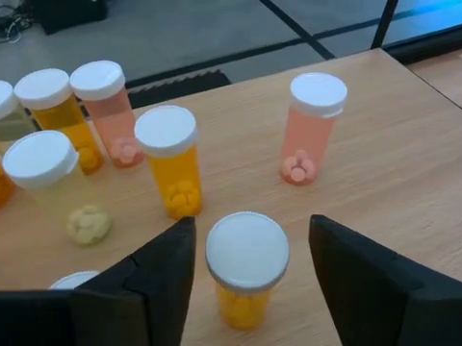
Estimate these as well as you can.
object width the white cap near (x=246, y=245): 1.0 inches
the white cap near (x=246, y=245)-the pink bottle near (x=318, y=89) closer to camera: The white cap
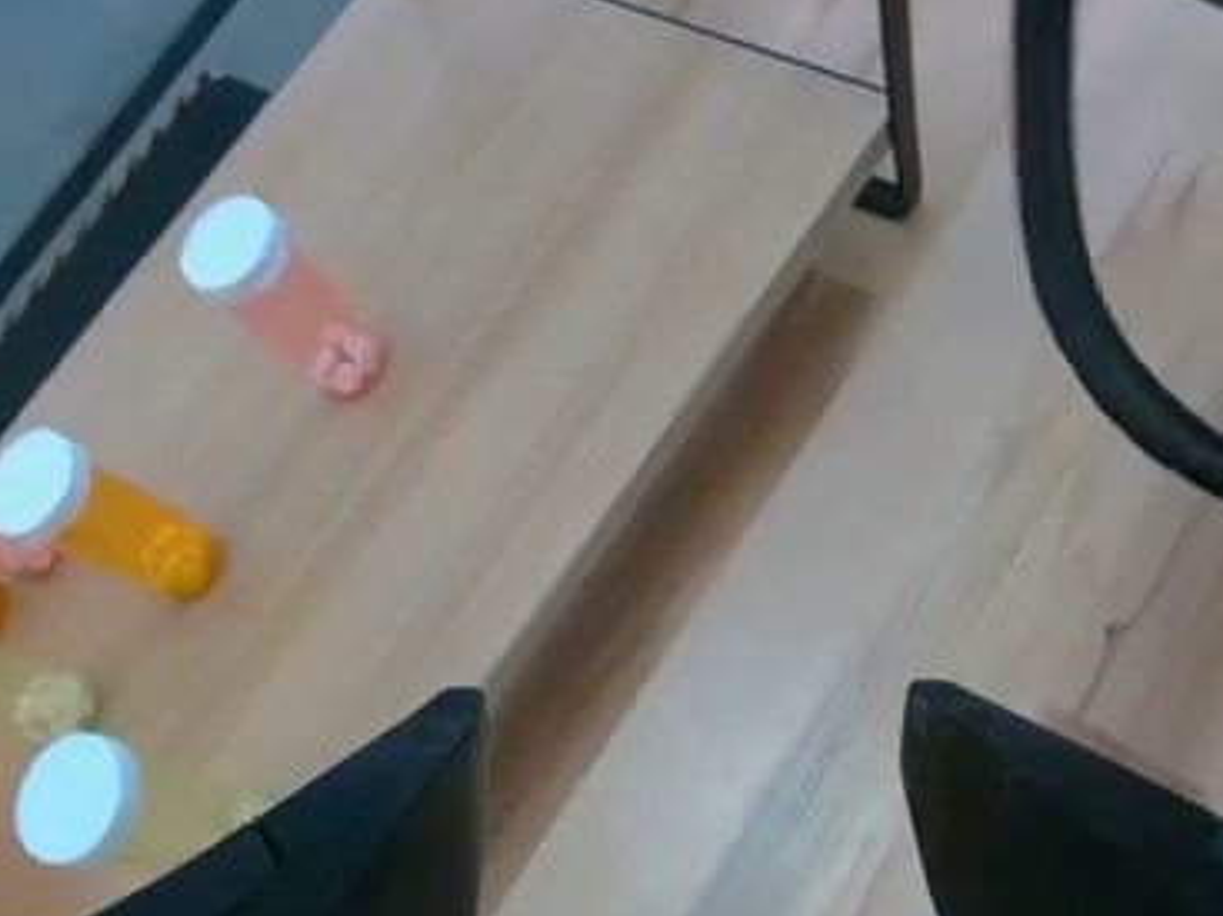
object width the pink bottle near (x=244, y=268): 1.0 inches
